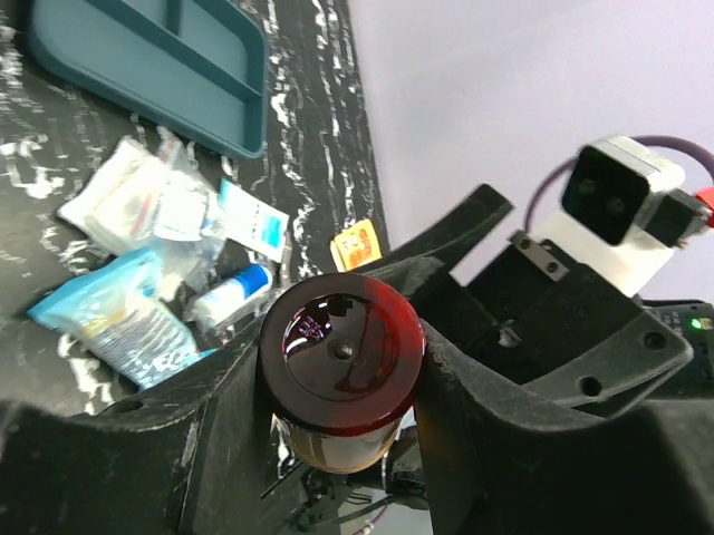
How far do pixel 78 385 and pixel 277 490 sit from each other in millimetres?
291

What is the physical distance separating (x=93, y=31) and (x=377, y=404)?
0.381 m

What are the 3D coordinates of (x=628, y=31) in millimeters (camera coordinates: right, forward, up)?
(378, 583, 323)

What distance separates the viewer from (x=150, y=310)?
1.066 ft

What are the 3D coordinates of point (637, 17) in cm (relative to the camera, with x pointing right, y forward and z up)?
(38.5, 57.7, 33.8)

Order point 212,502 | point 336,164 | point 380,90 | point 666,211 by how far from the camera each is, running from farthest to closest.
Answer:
point 380,90 > point 336,164 > point 666,211 > point 212,502

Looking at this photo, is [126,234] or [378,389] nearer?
[378,389]

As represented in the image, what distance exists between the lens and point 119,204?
0.320m

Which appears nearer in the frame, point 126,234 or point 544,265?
point 544,265

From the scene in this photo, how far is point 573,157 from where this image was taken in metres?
0.631

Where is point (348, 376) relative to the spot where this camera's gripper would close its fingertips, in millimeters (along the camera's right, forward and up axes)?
(2, -40, -7)

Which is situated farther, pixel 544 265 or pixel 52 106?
pixel 52 106

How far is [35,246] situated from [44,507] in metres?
0.325

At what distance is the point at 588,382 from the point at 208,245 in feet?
1.006

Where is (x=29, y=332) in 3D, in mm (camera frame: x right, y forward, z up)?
(-208, 282, -40)

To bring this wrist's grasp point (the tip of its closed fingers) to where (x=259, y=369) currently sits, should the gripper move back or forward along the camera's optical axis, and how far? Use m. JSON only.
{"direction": "back", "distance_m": 0.053}

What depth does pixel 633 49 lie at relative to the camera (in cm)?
58.3

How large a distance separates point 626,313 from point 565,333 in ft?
0.089

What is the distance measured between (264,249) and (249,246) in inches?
0.92

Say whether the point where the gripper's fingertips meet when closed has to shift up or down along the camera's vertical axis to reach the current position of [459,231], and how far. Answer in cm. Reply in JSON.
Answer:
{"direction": "up", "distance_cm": 4.0}

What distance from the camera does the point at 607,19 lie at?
0.593m

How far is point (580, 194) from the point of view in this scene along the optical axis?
223 mm

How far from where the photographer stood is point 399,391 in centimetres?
8.4

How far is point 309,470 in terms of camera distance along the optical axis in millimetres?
507

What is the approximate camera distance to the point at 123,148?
0.345 metres

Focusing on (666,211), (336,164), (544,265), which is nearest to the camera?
(666,211)

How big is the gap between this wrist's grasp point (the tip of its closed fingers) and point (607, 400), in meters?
0.113
